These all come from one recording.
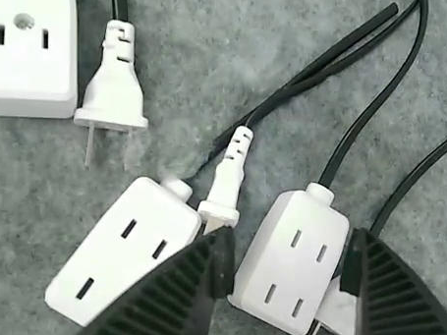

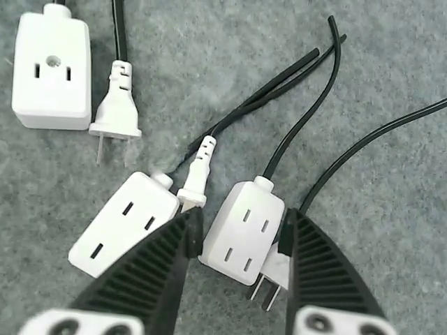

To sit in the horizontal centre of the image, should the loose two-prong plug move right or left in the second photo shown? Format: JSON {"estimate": "right"}
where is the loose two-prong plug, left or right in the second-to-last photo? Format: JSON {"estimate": "left"}
